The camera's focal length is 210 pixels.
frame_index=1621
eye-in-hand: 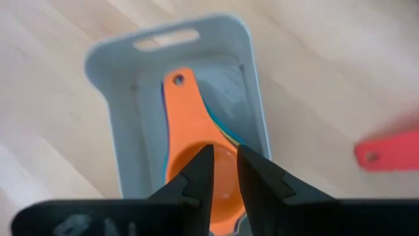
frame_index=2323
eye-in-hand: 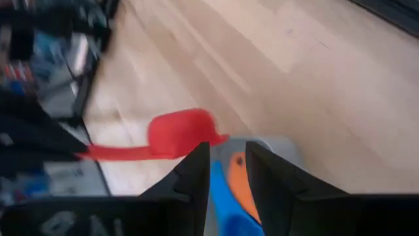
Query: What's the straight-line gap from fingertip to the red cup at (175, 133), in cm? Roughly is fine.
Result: 8 cm
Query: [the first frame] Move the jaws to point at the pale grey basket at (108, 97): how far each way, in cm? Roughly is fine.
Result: 10 cm left, 0 cm up
